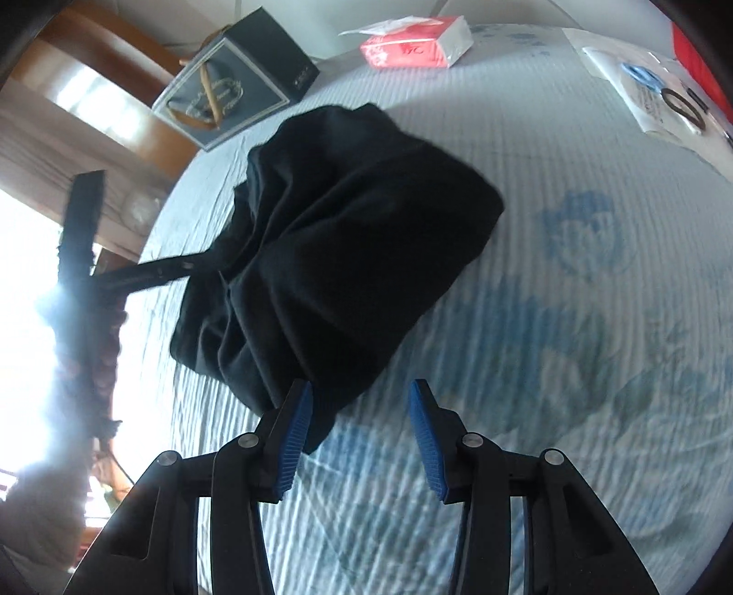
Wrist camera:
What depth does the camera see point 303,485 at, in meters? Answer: 0.176 meters.
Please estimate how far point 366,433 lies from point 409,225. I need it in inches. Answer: 5.0 inches.
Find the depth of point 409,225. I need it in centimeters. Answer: 14.3 centimeters.
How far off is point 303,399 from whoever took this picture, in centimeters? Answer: 10.2 centimeters.
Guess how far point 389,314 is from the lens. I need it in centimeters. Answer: 14.6 centimeters.
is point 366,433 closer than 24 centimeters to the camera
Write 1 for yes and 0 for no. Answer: 1
